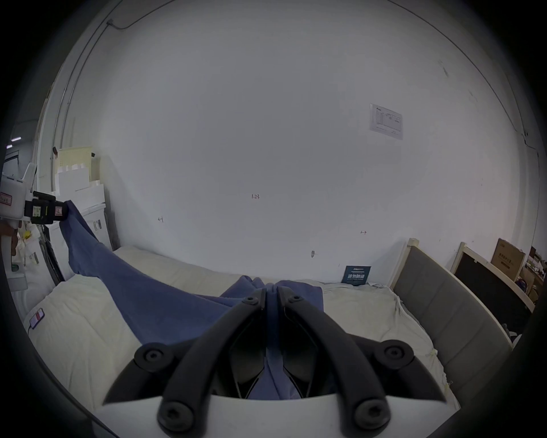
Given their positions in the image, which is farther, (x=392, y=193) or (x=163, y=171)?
(x=163, y=171)

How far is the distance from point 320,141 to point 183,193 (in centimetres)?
80.0

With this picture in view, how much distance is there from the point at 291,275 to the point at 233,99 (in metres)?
1.03

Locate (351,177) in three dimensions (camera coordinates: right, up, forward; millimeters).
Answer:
(393, 211, 745)

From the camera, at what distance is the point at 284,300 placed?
0.289ft

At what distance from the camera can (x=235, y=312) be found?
74 mm

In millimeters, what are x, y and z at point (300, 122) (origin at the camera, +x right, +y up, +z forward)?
(132, 471, 691)

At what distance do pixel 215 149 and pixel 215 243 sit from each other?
0.53 metres

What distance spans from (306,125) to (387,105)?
50.9 cm

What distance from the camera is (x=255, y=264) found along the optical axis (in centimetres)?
91.8

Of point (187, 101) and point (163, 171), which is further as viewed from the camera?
point (163, 171)

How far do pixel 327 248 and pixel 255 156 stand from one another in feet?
2.03

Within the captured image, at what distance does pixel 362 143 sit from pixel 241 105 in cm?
64.9

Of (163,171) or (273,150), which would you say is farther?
(163,171)

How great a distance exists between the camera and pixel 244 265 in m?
0.93

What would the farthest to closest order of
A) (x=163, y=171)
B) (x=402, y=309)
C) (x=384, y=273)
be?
(x=384, y=273) > (x=163, y=171) > (x=402, y=309)

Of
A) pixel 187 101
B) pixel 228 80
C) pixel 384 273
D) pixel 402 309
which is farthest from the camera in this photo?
pixel 384 273

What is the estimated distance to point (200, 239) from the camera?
35.64 inches

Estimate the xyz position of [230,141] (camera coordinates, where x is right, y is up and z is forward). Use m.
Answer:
(-0.219, 0.398, 0.743)

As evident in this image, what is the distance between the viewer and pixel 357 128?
0.67m

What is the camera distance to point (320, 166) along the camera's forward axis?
74.4 centimetres

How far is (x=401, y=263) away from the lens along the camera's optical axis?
2.545 ft

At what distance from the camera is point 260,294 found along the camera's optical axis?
99 millimetres
